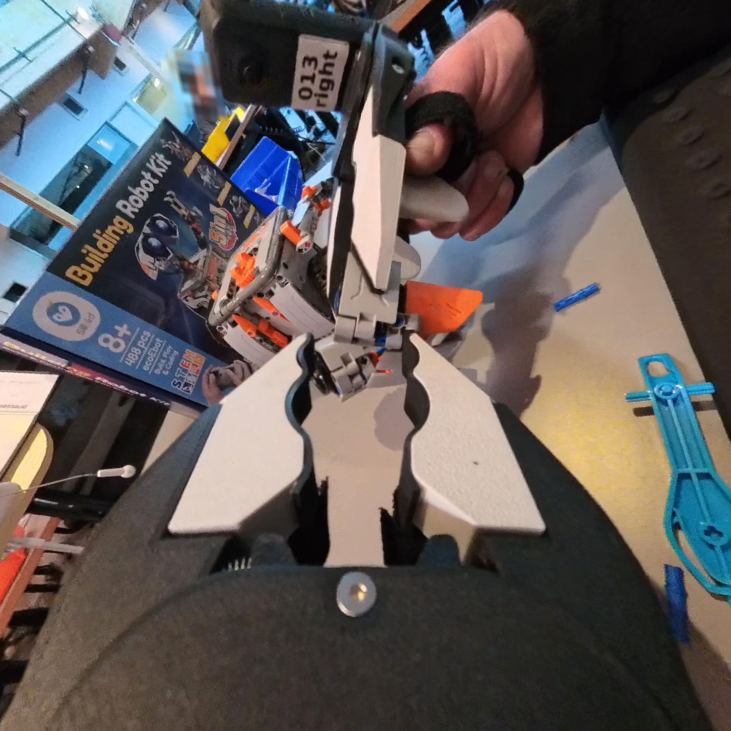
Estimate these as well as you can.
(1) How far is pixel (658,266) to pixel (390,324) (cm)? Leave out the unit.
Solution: 15.7
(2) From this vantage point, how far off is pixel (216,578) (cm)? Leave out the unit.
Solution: 5.0
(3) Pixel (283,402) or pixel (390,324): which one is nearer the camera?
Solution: pixel (283,402)
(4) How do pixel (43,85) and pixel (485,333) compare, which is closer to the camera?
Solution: pixel (485,333)
